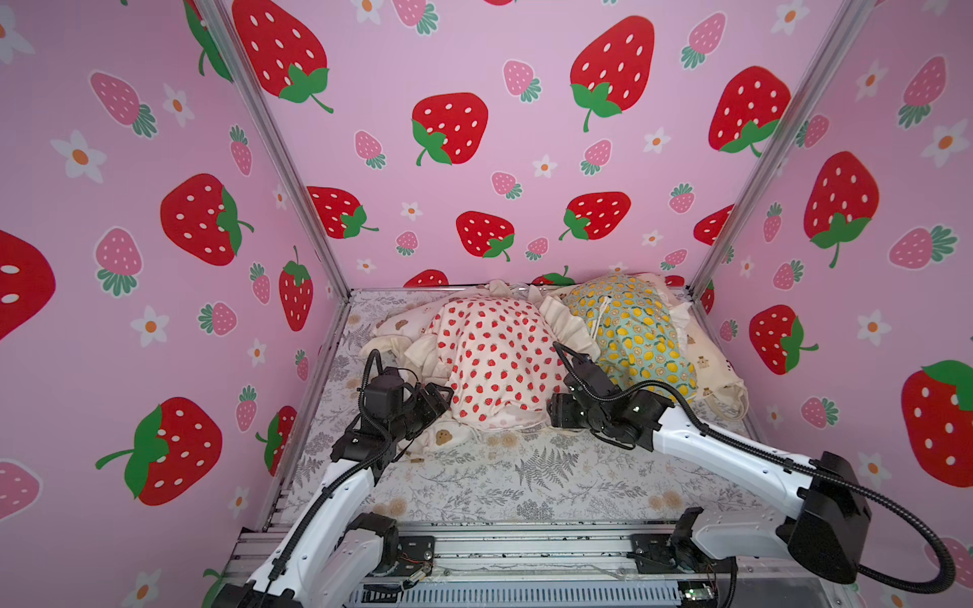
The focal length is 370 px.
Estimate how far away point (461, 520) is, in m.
0.810
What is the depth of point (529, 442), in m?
0.914
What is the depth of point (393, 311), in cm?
117.5
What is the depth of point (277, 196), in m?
0.920
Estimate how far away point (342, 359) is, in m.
1.068
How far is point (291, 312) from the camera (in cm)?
97.9
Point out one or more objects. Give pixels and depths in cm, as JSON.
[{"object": "cream animal print pillow", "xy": [718, 382], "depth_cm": 93.3}]
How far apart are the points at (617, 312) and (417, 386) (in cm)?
48.6
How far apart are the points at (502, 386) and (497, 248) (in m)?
0.508
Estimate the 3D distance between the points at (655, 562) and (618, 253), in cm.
83.9
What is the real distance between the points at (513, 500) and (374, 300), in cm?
76.2
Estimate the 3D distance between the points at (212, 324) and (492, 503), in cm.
67.5
